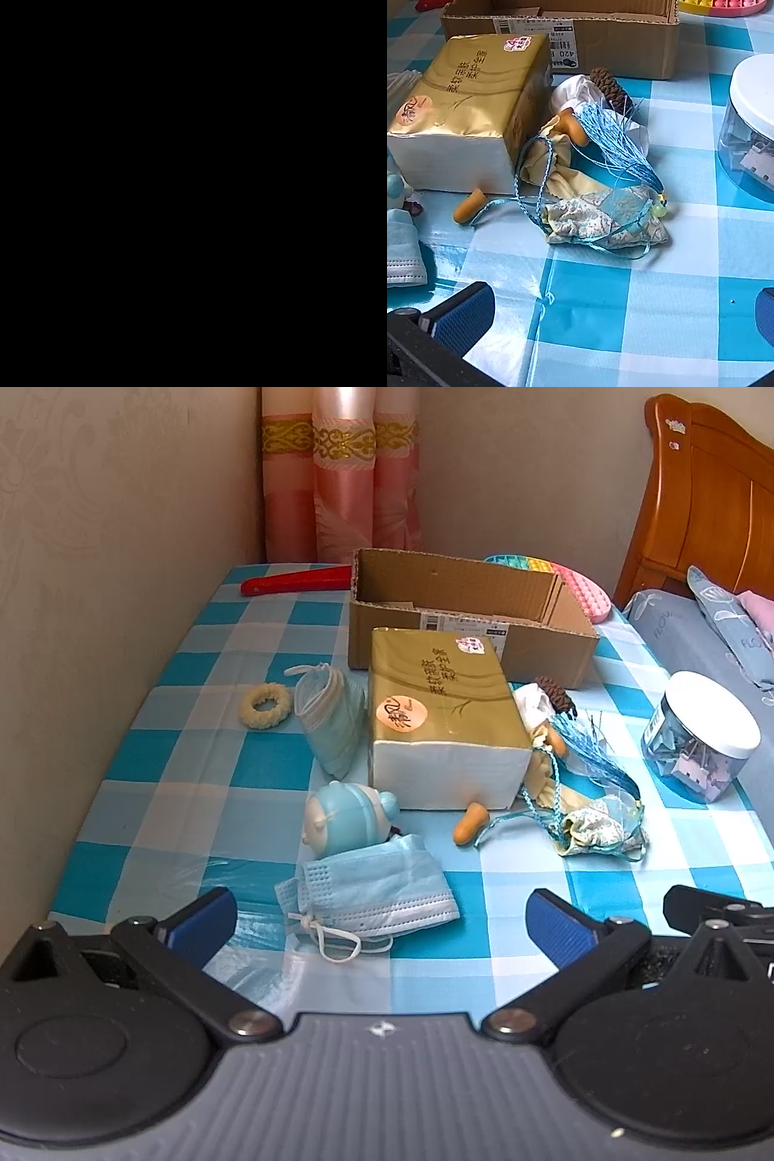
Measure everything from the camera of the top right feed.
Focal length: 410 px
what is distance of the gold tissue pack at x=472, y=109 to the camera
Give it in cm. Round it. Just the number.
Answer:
27
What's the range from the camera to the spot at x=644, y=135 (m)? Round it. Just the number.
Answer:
0.30
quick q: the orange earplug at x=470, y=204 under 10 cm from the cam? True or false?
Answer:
False
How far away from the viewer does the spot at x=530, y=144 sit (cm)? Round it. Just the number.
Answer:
29
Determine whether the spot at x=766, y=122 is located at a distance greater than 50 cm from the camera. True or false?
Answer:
False
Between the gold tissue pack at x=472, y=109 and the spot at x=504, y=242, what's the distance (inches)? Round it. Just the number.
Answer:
4
